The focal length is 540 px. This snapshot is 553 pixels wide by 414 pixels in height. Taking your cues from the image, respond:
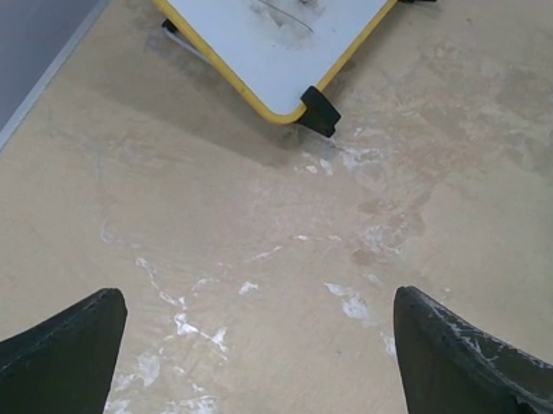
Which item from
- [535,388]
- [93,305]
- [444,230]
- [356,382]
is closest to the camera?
[535,388]

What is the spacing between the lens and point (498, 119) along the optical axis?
16.00 inches

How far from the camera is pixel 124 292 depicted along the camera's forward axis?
0.369 m

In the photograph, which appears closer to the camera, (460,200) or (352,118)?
(460,200)

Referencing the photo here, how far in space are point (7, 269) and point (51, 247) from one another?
1.32 inches

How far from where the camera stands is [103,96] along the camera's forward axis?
1.392 feet

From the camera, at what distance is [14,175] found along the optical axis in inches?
15.87

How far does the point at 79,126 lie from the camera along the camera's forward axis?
0.416m

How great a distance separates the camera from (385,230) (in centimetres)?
37.9

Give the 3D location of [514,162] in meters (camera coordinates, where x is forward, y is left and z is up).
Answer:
(0.394, -0.176, 0.033)

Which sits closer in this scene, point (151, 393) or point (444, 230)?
point (151, 393)

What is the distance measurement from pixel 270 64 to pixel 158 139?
0.106 m

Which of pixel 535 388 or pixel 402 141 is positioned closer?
pixel 535 388

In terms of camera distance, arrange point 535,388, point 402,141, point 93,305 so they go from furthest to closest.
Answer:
1. point 402,141
2. point 93,305
3. point 535,388

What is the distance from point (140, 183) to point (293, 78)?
0.134 meters

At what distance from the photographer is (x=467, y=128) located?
0.405 meters

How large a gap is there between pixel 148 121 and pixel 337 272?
7.23 inches

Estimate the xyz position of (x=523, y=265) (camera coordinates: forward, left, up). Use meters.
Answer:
(0.367, -0.170, -0.040)

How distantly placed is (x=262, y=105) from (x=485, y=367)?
0.291 metres

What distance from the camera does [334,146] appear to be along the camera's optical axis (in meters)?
0.403

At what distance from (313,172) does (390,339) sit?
13.0 centimetres

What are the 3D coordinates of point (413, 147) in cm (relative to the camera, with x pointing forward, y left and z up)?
(40.0, -10.2, 4.4)

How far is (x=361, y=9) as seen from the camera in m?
0.398
